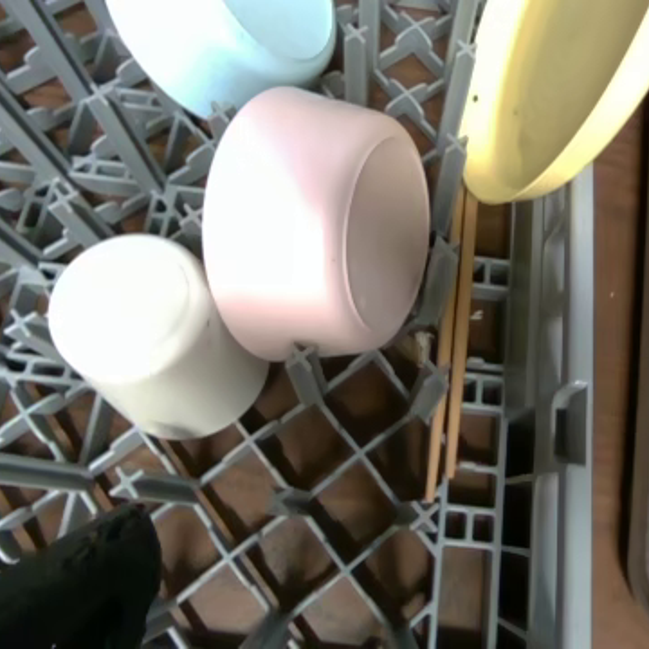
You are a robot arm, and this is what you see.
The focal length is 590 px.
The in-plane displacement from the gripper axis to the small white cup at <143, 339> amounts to 0.09 m to the left and 0.02 m down.
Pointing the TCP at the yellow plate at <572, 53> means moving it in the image up.
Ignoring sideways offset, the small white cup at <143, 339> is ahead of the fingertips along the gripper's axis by 0.11 m.
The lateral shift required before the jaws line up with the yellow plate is 0.08 m to the right.
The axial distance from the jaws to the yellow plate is 0.23 m.
